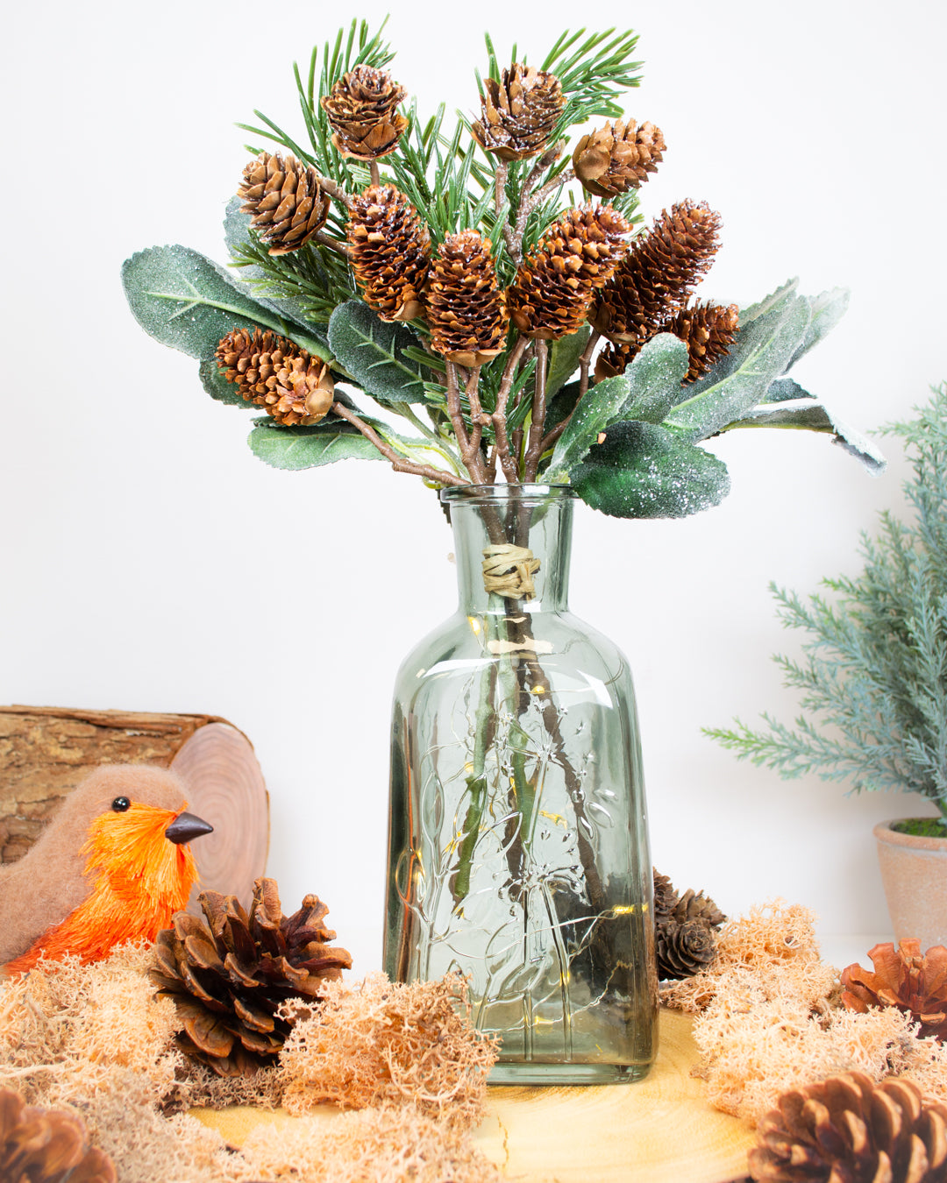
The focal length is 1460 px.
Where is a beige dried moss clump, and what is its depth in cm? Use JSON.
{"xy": [388, 1050], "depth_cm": 41.3}
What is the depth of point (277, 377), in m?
0.450
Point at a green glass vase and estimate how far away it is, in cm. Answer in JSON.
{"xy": [523, 807], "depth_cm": 45.0}
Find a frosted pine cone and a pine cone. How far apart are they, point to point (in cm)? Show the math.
Frosted pine cone: at (657, 273), depth ≈ 43.7 cm
Pine cone: at (243, 974), depth ≈ 45.3 cm
Difference in the image plane ≈ 24.8 cm
Depth difference = 45.3 − 43.7 = 1.6 cm
Straight-line distance = √(difference in the image plane² + depth difference²) = √(24.8² + 1.6²) = 24.9 cm
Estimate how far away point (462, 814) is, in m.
0.451
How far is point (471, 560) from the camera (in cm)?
46.4
